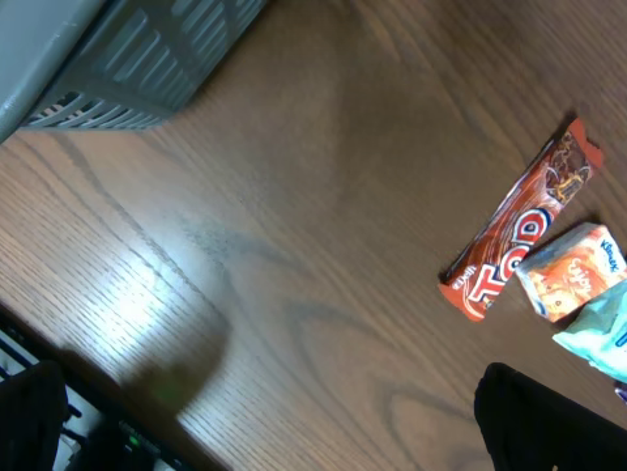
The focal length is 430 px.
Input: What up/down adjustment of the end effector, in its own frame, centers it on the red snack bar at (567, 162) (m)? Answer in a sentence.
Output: Go 0.023 meters down.
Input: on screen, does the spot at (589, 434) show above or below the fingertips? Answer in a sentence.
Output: In the frame, the spot at (589, 434) is below the fingertips.
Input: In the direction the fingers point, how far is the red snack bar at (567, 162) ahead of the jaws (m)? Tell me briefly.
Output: Estimated 0.255 meters.
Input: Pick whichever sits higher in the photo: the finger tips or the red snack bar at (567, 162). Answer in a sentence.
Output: The red snack bar at (567, 162) is higher in the photo.
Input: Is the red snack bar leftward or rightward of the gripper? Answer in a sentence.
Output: For the red snack bar, it's right.
